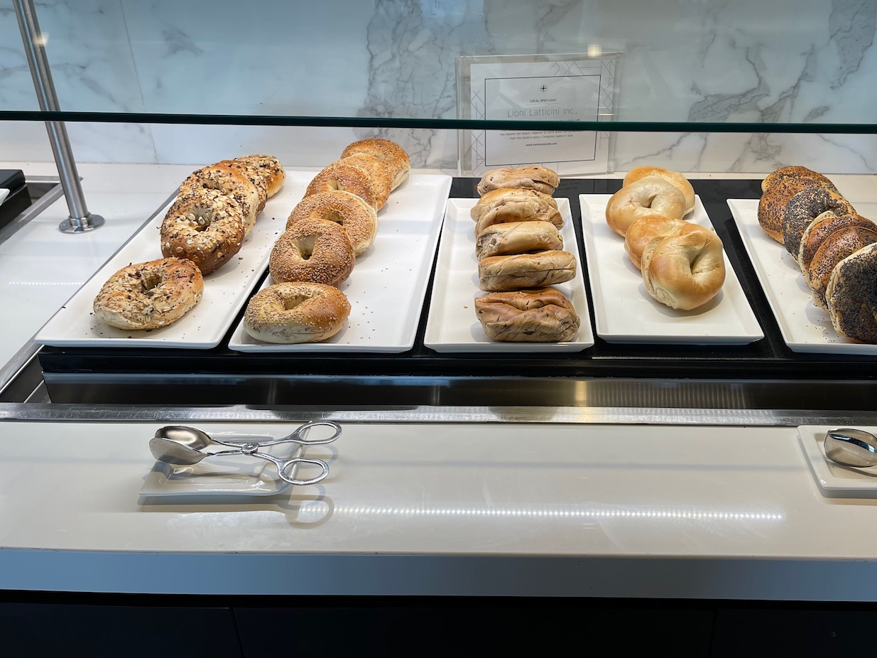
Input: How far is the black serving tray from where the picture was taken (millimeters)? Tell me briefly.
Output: Roughly 1140mm from the viewpoint.
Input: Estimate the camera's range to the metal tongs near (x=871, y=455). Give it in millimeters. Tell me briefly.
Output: It's about 1045mm away.
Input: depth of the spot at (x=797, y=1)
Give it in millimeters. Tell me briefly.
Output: 1032mm.
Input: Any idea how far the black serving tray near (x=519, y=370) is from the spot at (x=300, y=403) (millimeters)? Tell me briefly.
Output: 224mm
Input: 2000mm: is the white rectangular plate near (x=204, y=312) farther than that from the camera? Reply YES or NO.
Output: NO.
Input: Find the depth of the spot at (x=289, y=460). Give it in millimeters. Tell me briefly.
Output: It's 1044mm away.
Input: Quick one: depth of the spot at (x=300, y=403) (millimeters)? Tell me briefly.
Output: It's about 1121mm away.
